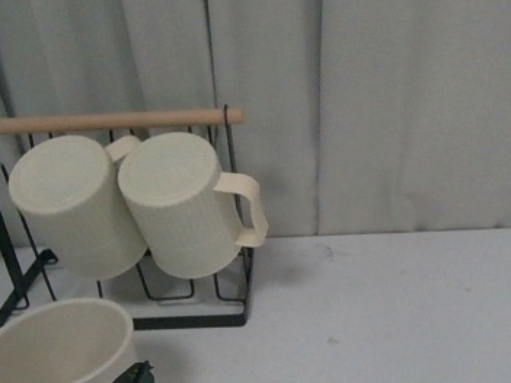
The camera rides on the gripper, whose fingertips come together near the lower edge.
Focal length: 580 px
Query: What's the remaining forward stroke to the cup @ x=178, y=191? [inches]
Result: about 11.9 inches
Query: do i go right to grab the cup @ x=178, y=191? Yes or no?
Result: no
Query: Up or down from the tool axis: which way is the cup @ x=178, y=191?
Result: down
